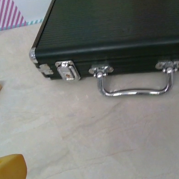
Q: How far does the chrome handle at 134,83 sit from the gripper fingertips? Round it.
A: The gap between the jaw tips and the chrome handle at 134,83 is about 19 centimeters.
